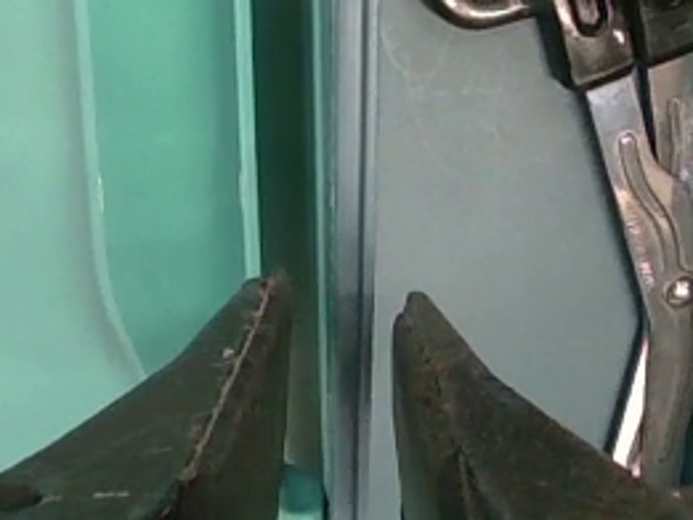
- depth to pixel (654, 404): 19.3 cm
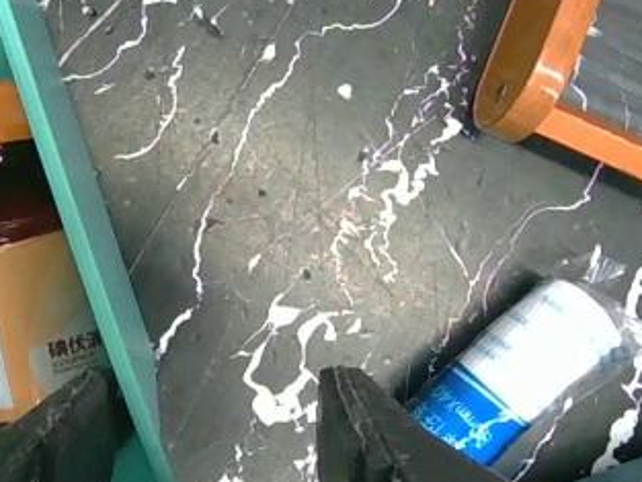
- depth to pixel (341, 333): 26.4 cm
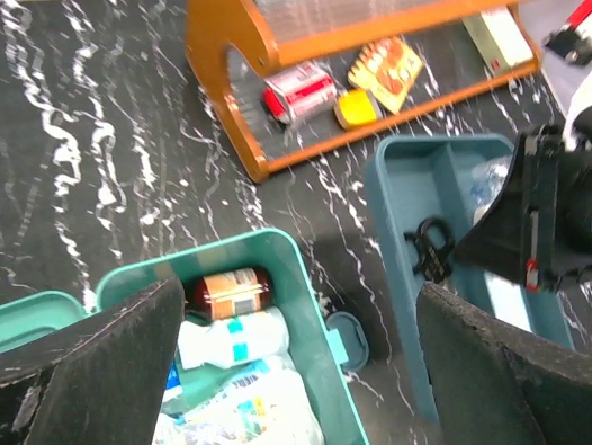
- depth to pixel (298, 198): 51.4 cm
